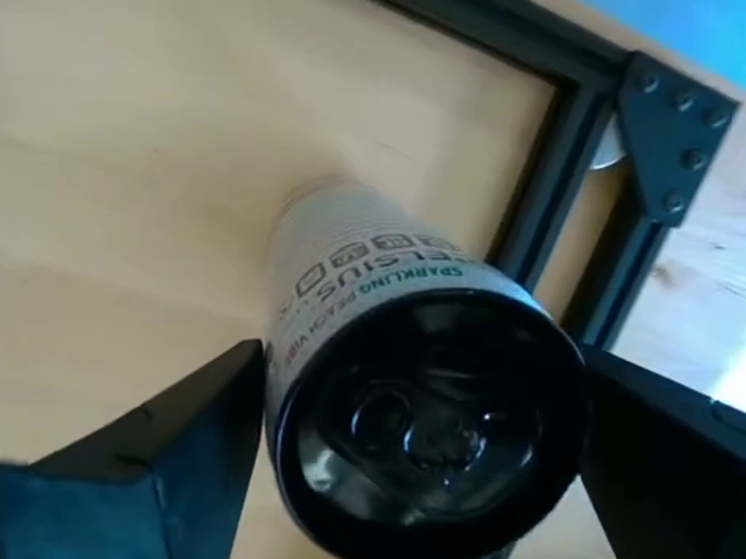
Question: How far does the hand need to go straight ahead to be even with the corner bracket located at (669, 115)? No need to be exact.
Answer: 13 cm

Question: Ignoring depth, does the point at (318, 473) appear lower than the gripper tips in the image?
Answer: Yes

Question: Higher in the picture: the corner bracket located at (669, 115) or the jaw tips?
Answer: The corner bracket located at (669, 115)

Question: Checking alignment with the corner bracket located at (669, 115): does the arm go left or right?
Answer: Right

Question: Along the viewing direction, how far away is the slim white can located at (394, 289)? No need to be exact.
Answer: 8 cm

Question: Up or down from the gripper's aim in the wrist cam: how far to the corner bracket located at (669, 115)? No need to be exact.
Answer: Up by 5 cm

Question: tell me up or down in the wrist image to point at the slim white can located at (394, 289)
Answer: Up

